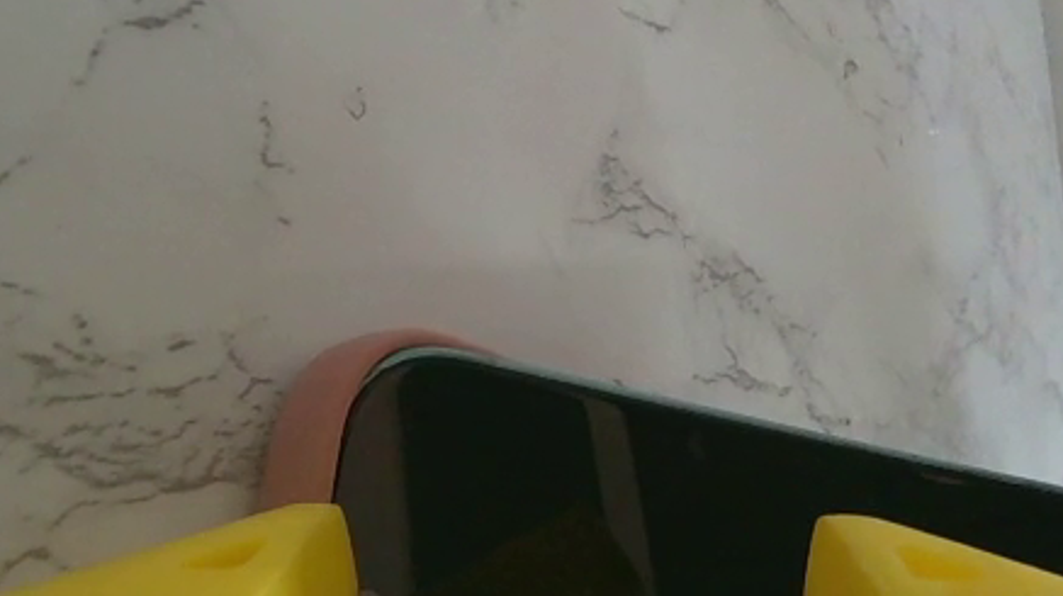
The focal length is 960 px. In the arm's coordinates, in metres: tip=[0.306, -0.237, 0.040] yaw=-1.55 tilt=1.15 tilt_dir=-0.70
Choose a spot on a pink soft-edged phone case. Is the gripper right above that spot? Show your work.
Pink soft-edged phone case: pixel (312, 422)
Spot straight below the gripper: (443, 554)
Gap right in the image ≈ -0.013 m
Gap up in the image ≈ 0.014 m
Image right, in the arm's axes = (cos(yaw), sin(yaw)) = (cos(-1.55), sin(-1.55)) = (0.021, -1.000)
Image up, in the arm's axes = (-sin(yaw), cos(yaw)) = (1.000, 0.021)
Move = gap right × image right + gap up × image up = -0.013 × (0.021, -1.000) + 0.014 × (1.000, 0.021) = (0.014, 0.013) m
Target = tip + move = (0.306, -0.237) + (0.014, 0.013) = (0.320, -0.224) m
Length of the move = √(0.014² + 0.013²) = 0.019 m
Lined up (within 0.02 m)? 0.019 < 0.02, so yes
